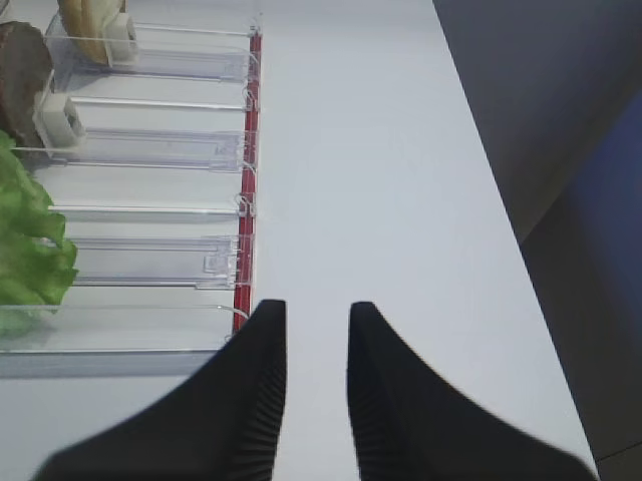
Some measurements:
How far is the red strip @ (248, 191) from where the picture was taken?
37.3 cm
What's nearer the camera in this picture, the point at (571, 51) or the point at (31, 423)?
The point at (31, 423)
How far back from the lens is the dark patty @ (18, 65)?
31.2 cm
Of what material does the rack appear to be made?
Clear plastic
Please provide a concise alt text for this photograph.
A dark two-pronged gripper points towards a pale surface, with a clear rack and several food-like items to the left.
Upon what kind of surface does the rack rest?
It rests on a plain, pale, flat surface resembling a tabletop.
